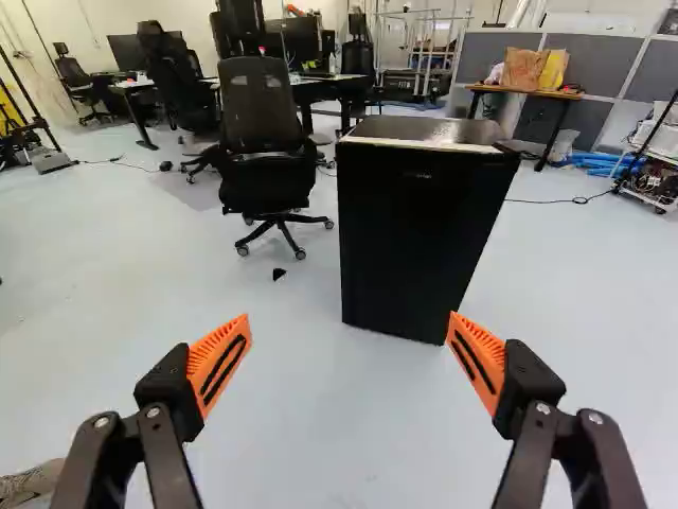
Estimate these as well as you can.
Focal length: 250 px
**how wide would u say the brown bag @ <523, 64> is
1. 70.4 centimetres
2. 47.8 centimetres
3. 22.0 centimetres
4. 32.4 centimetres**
4.

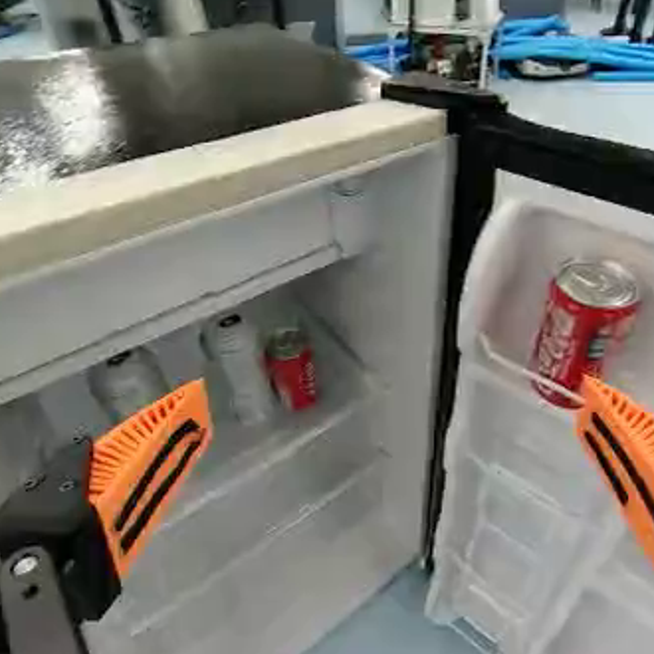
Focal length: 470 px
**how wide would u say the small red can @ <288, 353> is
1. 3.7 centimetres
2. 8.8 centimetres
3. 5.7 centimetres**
3.

